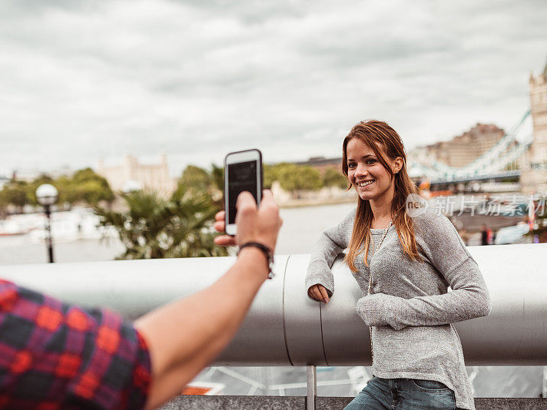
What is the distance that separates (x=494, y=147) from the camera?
28.3 metres

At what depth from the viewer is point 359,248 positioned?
6.01ft

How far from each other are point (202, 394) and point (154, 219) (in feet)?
14.8

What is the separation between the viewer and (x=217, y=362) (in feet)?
6.55

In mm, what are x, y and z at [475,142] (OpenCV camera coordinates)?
(13068, -4058, 33058)

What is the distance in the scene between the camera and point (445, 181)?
19.5 metres

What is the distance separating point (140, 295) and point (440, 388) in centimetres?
114

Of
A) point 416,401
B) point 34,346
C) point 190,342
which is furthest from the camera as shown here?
point 416,401

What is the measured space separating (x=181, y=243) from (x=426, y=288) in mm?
5506

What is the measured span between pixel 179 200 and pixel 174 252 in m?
0.70

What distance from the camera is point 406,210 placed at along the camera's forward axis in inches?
68.6

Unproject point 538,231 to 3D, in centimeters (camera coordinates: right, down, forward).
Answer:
(438, 44, 845)

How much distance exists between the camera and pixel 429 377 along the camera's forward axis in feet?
4.92

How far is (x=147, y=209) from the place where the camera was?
21.9ft

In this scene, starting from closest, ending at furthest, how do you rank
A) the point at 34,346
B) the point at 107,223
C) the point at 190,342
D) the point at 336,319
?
the point at 34,346 < the point at 190,342 < the point at 336,319 < the point at 107,223

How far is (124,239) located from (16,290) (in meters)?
6.56

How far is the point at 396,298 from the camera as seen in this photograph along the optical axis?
1586 mm

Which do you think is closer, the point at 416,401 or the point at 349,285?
the point at 416,401

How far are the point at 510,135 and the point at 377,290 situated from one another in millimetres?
25657

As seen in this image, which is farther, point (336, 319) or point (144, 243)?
point (144, 243)

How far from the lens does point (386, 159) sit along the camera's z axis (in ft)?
6.03

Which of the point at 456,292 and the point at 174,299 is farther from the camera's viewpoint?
the point at 174,299

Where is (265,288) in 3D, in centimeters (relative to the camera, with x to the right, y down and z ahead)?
(-3, 31, 191)
